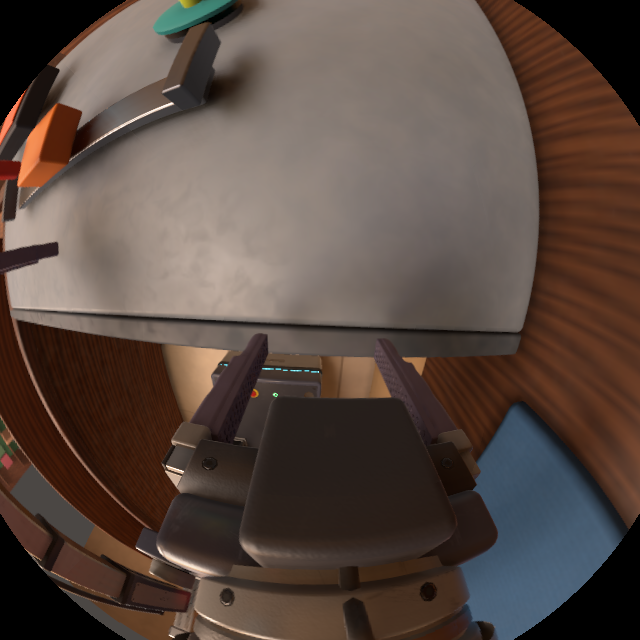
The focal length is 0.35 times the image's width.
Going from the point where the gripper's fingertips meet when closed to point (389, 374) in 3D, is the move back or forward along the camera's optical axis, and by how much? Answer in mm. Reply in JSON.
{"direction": "back", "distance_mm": 37}

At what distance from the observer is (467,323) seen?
202mm

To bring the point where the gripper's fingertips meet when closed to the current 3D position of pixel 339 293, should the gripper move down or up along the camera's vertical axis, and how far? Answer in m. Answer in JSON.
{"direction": "up", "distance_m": 0.043}

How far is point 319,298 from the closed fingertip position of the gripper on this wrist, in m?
0.05

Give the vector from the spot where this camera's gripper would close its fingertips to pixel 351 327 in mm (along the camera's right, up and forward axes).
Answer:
(28, 13, 40)

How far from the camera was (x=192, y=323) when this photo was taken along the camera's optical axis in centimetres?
20.0

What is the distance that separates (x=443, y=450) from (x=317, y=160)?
0.20 m

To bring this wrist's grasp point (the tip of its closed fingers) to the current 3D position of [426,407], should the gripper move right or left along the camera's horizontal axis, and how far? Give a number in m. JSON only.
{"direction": "right", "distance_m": 0.046}

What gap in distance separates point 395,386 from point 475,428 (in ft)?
1.04

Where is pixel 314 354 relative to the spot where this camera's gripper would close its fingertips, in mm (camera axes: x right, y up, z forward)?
(-7, -13, 44)

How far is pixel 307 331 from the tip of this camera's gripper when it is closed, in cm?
3.9

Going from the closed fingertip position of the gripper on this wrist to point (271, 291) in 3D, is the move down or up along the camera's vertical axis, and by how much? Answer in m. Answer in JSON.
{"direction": "up", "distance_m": 0.044}

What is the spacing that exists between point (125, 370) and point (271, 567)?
1209mm

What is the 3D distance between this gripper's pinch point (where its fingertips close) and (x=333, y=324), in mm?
42

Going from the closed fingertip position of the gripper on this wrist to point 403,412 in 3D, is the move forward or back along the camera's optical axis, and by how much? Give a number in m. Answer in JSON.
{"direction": "back", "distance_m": 0.124}

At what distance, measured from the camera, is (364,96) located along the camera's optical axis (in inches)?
5.11

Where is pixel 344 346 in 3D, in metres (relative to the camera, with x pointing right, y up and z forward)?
(0.023, -0.025, 0.208)

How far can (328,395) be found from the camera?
121.3 centimetres

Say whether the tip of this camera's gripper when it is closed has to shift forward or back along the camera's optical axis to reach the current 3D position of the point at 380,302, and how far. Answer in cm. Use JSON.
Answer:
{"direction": "forward", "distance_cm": 2.7}

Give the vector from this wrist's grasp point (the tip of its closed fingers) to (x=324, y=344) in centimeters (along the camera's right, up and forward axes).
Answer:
(0.3, -0.3, 4.0)
